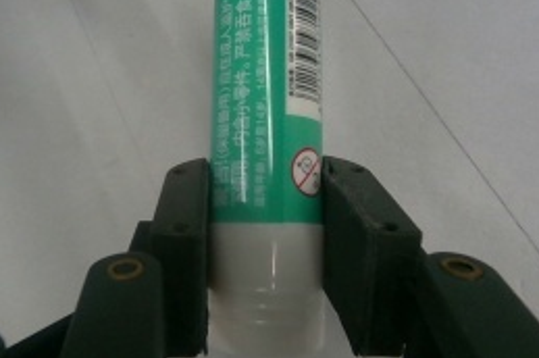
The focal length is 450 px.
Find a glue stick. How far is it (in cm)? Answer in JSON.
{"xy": [265, 159], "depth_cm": 7.9}
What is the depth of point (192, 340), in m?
0.071
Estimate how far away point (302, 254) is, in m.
0.079
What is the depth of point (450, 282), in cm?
6.4
